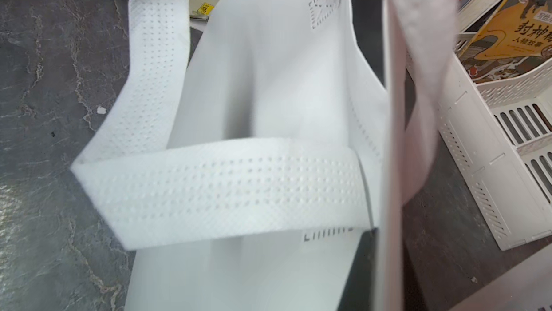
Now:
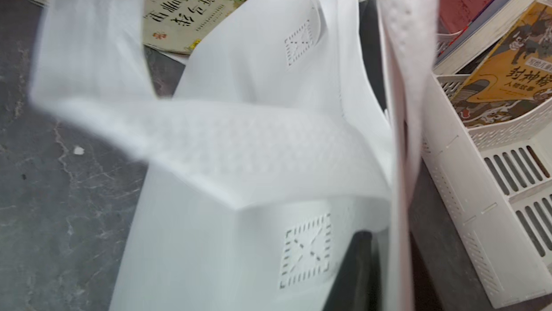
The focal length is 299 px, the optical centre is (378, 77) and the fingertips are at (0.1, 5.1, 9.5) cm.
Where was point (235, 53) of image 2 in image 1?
[251, 20]
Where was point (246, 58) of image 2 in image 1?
[263, 25]
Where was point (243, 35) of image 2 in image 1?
[258, 2]
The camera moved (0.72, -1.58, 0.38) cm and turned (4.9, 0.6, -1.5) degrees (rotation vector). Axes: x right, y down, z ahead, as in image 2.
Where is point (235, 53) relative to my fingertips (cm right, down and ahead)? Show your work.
In image 1: (251, 20)
Lens distortion: small, but non-square pixels can throw off triangulation
Depth ≈ 25.1 cm
Right of the camera = (x - centre x) × depth / focal length = (235 - 378) × 25.1 / 299 = -12.0 cm
Down from the camera = (y - centre y) × depth / focal length = (53 - 77) × 25.1 / 299 = -2.0 cm
From the fingertips = (right, down, depth) - fingertips = (-12.0, -2.0, 25.1) - (0.1, 5.1, 9.5) = (-12.1, -7.1, 15.6) cm
Is that point where the fingertips would close? no
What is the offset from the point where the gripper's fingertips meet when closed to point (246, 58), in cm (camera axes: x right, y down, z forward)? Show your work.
In image 1: (263, 25)
Lens distortion: small, but non-square pixels can throw off triangulation
Depth ≈ 24.3 cm
Right of the camera ≈ -10.8 cm
Down from the camera ≈ -1.4 cm
From the fingertips = (right, down, depth) - fingertips = (-10.8, -1.4, 24.3) - (0.1, 5.1, 9.5) = (-10.9, -6.5, 14.8) cm
Is that point where the fingertips would close? no
